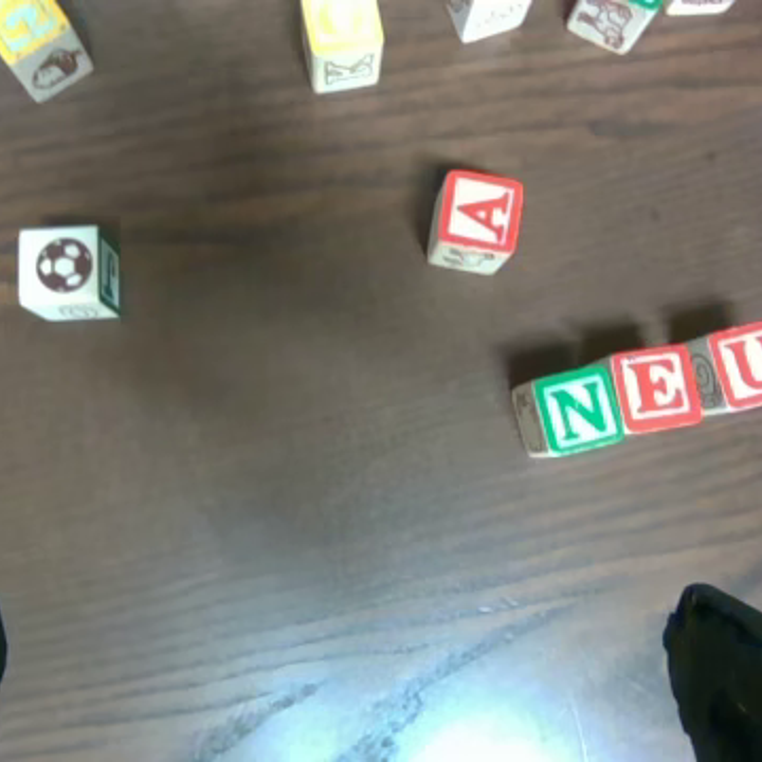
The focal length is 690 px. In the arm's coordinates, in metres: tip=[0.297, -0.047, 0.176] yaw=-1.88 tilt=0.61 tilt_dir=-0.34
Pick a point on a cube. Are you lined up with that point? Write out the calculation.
Cube: at (66, 255)
Where the gripper would land if lowered straight down: (316, 537)
Gap right in the picture ≈ -0.096 m
Gap up in the picture ≈ 0.106 m
Picture right, in the arm's axes = (cos(yaw), sin(yaw)) = (cos(-1.88), sin(-1.88)) = (-0.304, -0.953)
Picture up, in the arm's axes = (-sin(yaw), cos(yaw)) = (0.953, -0.304)
Move = gap right × picture right + gap up × picture up = -0.096 × (-0.304, -0.953) + 0.106 × (0.953, -0.304) = (0.130, 0.059) m
Target = tip + move = (0.297, -0.047) + (0.130, 0.059) = (0.427, 0.012) m
Length of the move = √(0.130² + 0.059²) = 0.143 m
Lined up (within 0.02 m)? 0.143 ≥ 0.02, so no
